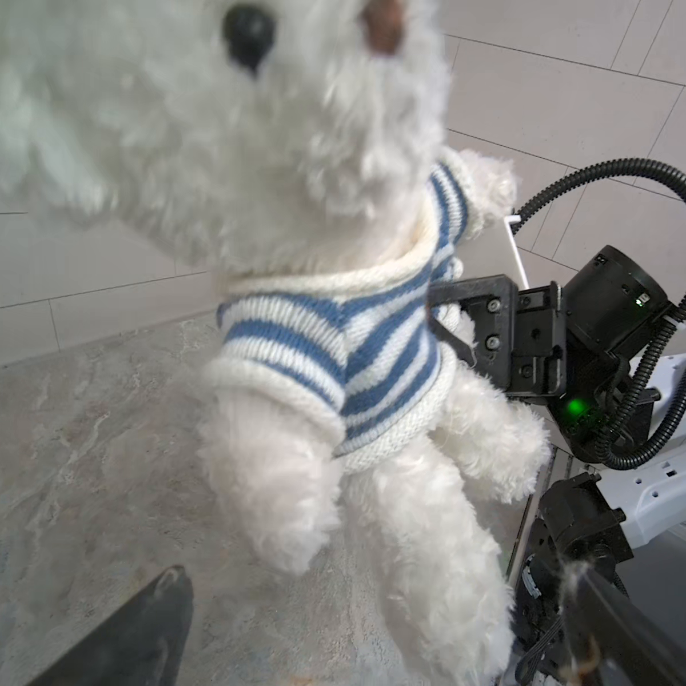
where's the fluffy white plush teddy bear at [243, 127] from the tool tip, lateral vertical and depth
1.3in to the left / 3.7in up / 2.0in forward
